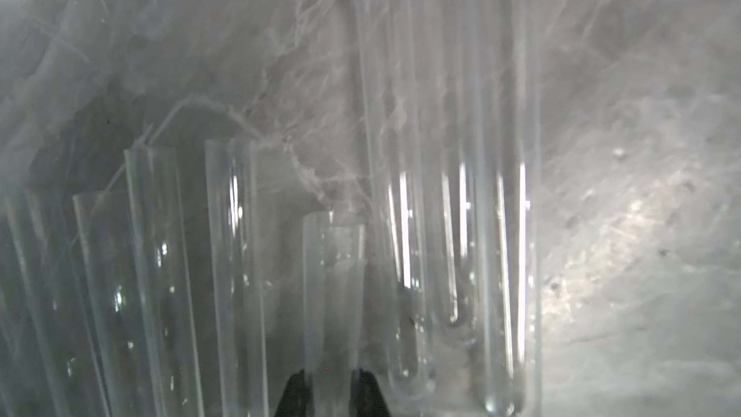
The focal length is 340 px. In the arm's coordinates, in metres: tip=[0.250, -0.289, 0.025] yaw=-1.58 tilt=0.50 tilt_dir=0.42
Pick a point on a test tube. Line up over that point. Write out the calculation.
Test tube: at (229, 155)
Going straight down, the gripper lands at: (351, 367)
Gap right in the picture ≈ -0.041 m
Gap up in the picture ≈ 0.064 m
Picture right, in the arm's axes = (cos(yaw), sin(yaw)) = (cos(-1.58), sin(-1.58)) = (-0.009, -1.000)
Picture up, in the arm's axes = (-sin(yaw), cos(yaw)) = (1.000, -0.009)
Move = gap right * picture right + gap up * picture up = -0.041 * (-0.009, -1.000) + 0.064 * (1.000, -0.009) = (0.064, 0.040) m
Target = tip + move = (0.250, -0.289) + (0.064, 0.040) = (0.314, -0.249) m
Distance to move = sqrt(0.064^2 + 0.040^2) = 0.075 m
Already lined up (within 0.02 m)? 0.075 >= 0.02, so no
